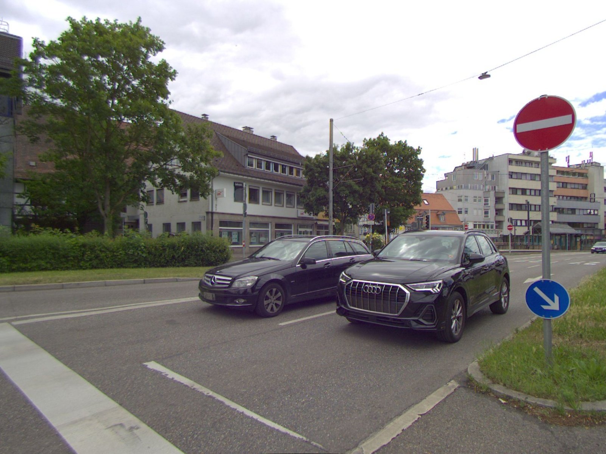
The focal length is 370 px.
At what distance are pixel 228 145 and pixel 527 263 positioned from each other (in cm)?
2486

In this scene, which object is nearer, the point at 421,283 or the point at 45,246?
the point at 421,283

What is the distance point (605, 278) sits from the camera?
9570 millimetres

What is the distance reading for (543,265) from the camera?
17843 mm

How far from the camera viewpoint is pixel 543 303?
4.08 metres

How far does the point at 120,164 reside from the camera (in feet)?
83.9

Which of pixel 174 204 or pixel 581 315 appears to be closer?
pixel 581 315

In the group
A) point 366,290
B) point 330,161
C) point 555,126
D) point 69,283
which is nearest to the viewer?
point 555,126

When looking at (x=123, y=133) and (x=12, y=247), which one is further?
(x=123, y=133)

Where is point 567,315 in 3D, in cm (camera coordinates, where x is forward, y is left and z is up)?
(622, -443, -143)

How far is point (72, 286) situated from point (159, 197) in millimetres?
25509

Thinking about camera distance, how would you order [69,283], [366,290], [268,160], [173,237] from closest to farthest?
[366,290]
[69,283]
[173,237]
[268,160]

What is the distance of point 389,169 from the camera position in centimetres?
3696

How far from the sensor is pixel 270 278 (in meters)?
6.94

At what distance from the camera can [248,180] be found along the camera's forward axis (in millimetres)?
32647

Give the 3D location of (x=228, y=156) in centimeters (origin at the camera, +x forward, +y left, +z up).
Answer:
(3167, 633, 571)

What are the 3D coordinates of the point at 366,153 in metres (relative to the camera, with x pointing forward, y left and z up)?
(32.55, -5.52, 6.20)

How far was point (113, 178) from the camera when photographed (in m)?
22.3

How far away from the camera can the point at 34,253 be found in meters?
13.8

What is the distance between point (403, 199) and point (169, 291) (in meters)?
34.9

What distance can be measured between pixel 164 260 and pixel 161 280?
248 inches

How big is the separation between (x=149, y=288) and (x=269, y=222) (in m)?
25.6

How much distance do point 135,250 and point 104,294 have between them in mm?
8053
